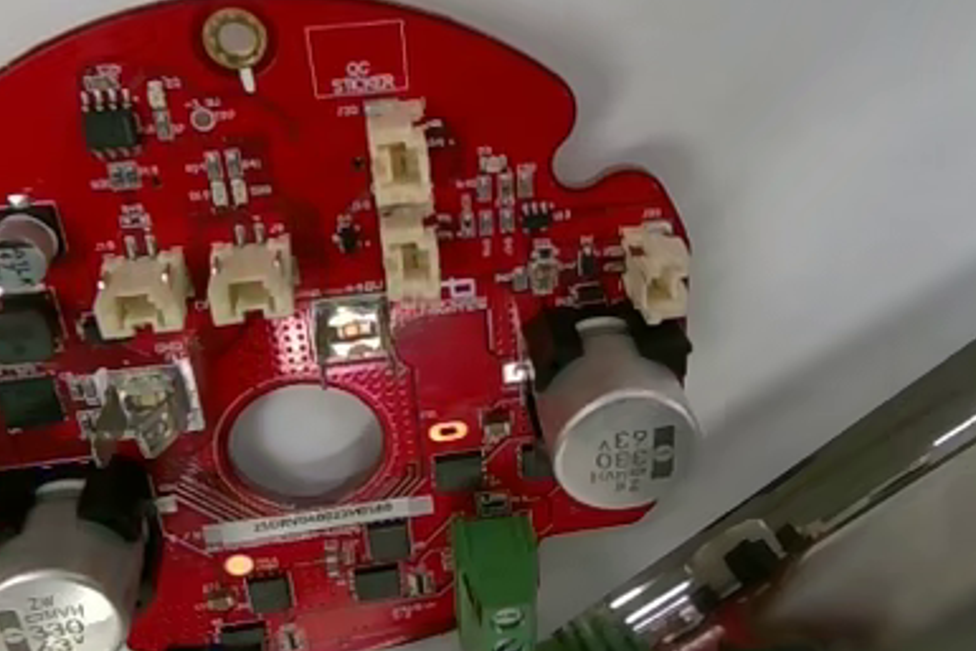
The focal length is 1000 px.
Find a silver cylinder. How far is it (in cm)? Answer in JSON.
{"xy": [612, 421], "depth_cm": 10.1}
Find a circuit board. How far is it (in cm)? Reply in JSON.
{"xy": [204, 214], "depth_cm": 10.1}
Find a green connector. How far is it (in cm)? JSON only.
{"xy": [495, 573], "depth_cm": 11.9}
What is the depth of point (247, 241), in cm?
10.3
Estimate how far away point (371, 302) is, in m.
0.109
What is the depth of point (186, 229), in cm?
10.2
